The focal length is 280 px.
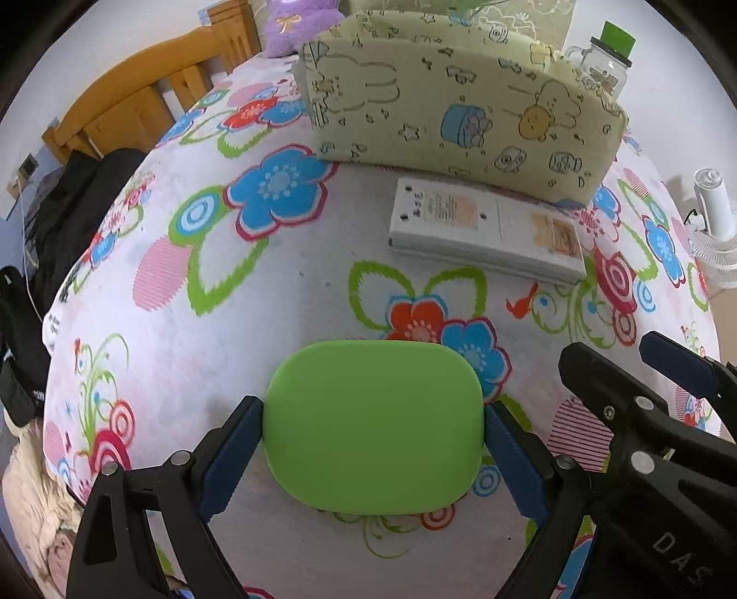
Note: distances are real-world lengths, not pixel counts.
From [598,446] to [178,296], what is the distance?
0.908ft

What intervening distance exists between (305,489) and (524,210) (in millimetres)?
185

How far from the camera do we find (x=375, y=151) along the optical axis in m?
0.17

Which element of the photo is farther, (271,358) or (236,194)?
(236,194)

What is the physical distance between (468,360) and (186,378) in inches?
6.07

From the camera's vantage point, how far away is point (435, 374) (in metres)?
0.11

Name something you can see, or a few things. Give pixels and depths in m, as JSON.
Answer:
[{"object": "green case", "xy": [374, 426], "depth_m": 0.103}, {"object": "white remote", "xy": [484, 235], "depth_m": 0.138}, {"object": "fabric organizer", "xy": [461, 115], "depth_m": 0.124}]

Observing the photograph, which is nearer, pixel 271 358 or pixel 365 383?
pixel 365 383

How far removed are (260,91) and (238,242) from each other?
0.812 feet

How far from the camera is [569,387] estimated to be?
92 mm

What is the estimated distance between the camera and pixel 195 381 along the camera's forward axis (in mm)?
133

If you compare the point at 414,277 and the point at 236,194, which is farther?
the point at 236,194

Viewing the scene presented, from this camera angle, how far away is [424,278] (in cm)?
15.1

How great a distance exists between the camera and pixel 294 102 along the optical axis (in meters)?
0.22

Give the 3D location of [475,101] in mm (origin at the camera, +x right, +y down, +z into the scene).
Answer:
(56, -120, 112)

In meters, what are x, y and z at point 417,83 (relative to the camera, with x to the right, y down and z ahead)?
(0.024, -0.127, 0.110)

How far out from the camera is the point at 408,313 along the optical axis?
14.4 cm

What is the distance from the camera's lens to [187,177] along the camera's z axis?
0.19m
